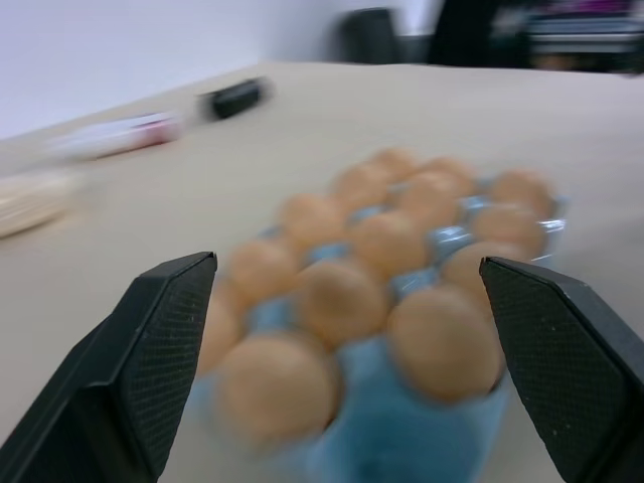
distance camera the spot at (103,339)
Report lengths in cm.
In camera coordinates, the spot at (103,339) has a depth of 6.2 cm.
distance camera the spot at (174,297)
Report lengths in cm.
In camera coordinates, the spot at (174,297) has a depth of 7.6 cm.
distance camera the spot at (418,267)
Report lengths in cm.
In camera coordinates, the spot at (418,267) has a depth of 18.8 cm.
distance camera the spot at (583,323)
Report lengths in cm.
In camera coordinates, the spot at (583,323) has a depth of 6.6 cm.
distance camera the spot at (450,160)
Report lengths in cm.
In camera coordinates, the spot at (450,160) has a depth of 28.1 cm.
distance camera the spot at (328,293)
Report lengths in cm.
In camera coordinates, the spot at (328,293) has a depth of 15.9 cm.
